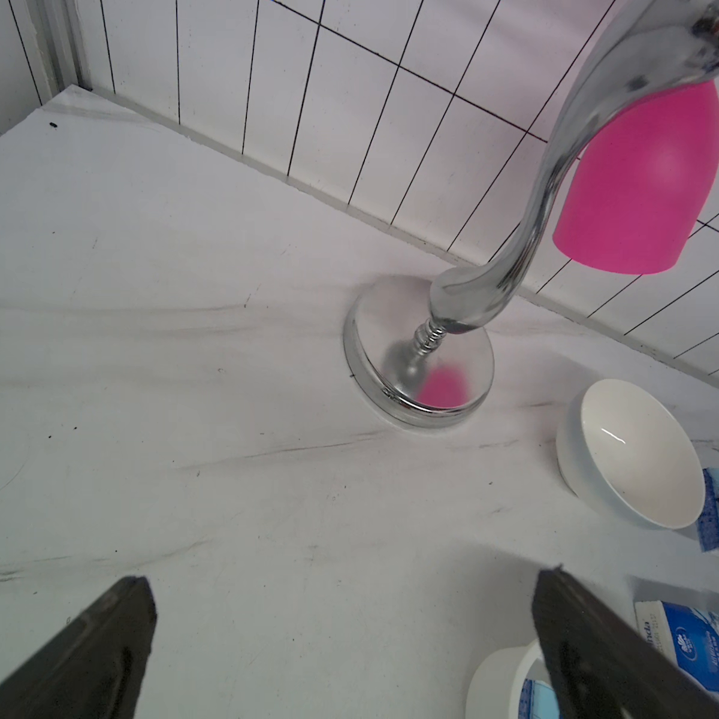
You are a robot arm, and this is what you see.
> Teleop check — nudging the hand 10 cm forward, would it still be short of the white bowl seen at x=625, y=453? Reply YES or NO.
YES.
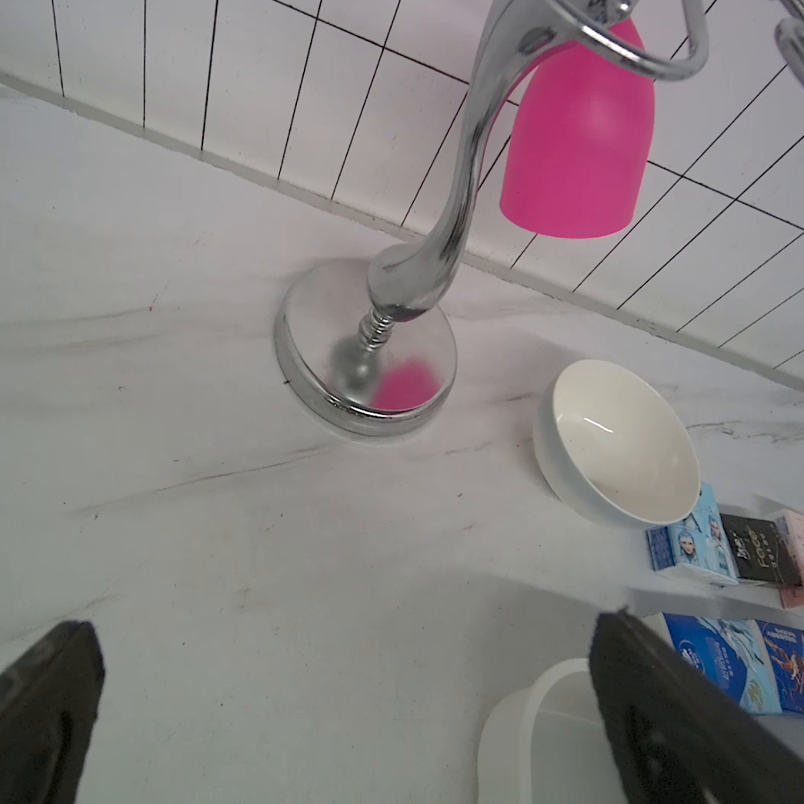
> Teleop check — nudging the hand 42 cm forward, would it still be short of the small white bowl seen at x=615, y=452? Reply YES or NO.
NO.
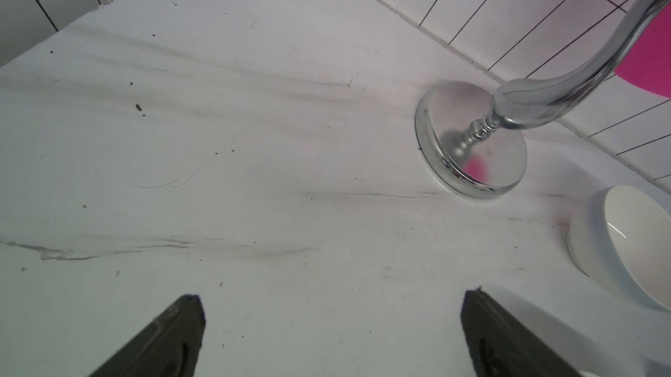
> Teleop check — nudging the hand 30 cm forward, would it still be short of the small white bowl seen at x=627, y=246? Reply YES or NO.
NO.
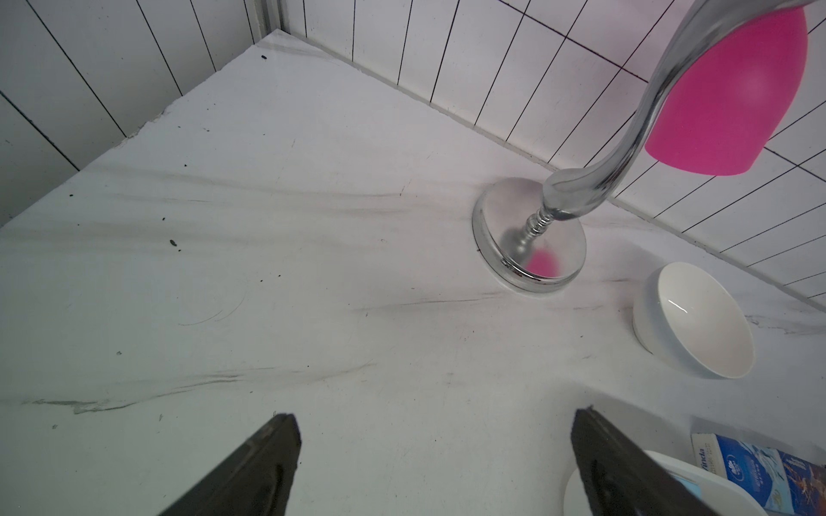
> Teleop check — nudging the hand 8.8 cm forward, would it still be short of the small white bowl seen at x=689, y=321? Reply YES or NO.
YES.
